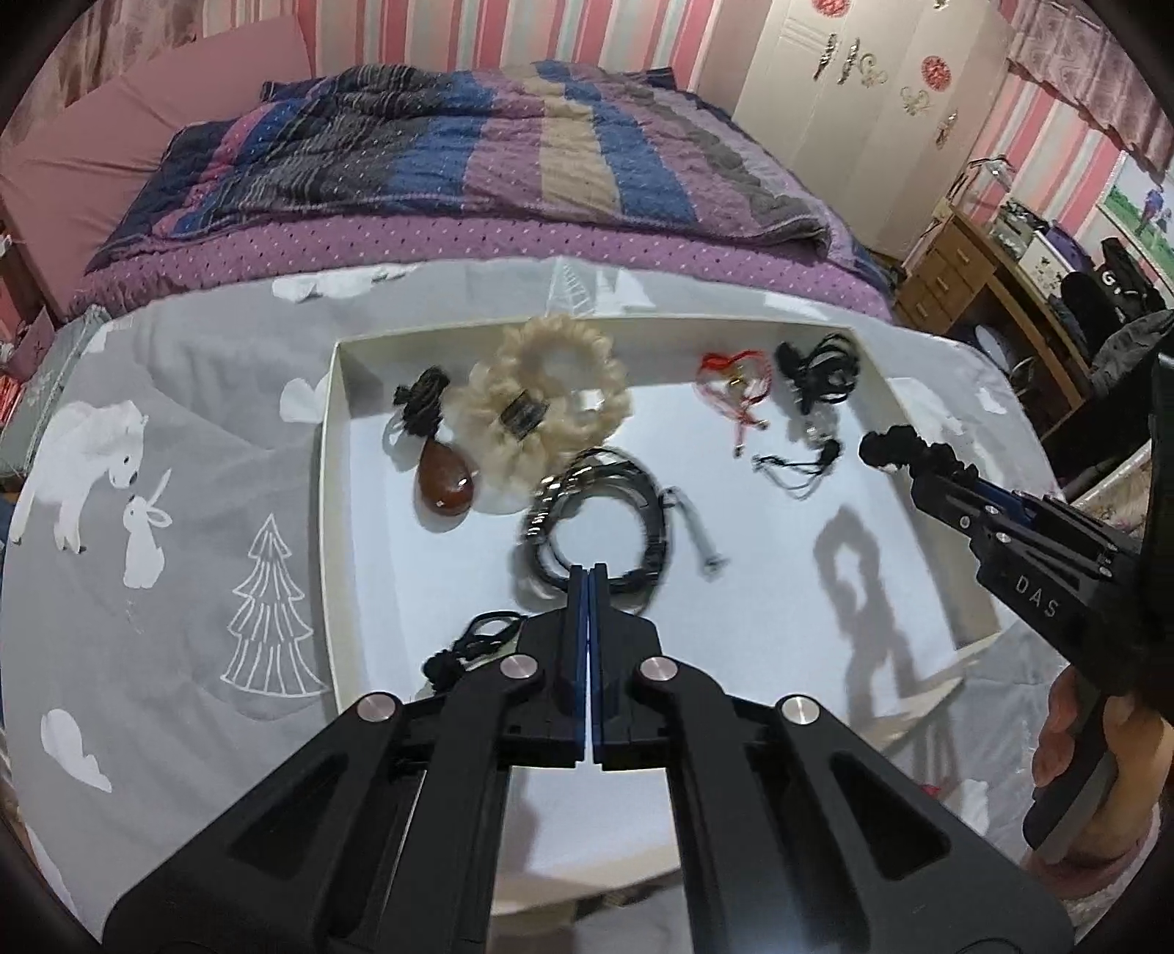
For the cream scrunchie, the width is 84 millimeters.
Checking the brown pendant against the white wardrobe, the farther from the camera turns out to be the white wardrobe.
